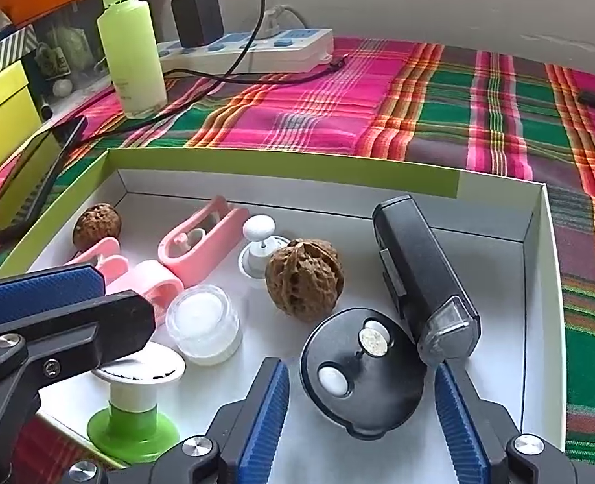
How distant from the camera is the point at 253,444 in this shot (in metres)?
0.081

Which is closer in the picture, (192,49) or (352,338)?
(352,338)

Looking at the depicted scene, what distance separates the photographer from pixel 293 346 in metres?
0.149

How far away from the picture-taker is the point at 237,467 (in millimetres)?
72

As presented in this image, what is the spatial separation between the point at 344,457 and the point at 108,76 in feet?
1.961

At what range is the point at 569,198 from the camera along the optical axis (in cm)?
18.3

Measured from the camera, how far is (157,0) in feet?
1.829

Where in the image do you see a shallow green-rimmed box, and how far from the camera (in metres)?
(546, 250), 0.126 metres

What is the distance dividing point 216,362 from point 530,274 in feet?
0.433

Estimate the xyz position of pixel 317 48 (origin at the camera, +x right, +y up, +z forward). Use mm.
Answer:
(14, 190, 360)

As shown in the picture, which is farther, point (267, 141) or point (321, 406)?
point (267, 141)

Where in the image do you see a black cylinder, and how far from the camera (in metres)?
(423, 266), 0.132 metres

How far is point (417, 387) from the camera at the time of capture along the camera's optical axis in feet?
0.382

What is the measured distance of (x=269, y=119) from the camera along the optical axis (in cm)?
27.9

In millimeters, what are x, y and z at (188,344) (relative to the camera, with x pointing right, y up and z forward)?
(-41, -37, 141)

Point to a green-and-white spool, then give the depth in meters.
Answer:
(136,405), 0.110 meters

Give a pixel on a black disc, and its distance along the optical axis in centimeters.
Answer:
(361, 383), 11.3 centimeters

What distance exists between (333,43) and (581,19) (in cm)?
31.5

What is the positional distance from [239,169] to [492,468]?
0.172 meters

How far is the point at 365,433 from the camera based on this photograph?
10.4 cm

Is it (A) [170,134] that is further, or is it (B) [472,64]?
(B) [472,64]
